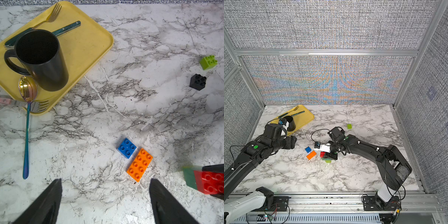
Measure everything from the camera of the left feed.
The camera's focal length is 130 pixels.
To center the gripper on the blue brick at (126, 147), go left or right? right
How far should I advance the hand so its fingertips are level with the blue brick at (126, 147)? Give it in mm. 151 mm
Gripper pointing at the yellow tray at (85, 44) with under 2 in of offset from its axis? no
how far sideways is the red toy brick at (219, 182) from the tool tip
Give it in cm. right 18.2 cm
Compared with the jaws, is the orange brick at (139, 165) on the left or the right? right
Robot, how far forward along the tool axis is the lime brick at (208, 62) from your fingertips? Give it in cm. 32.0 cm
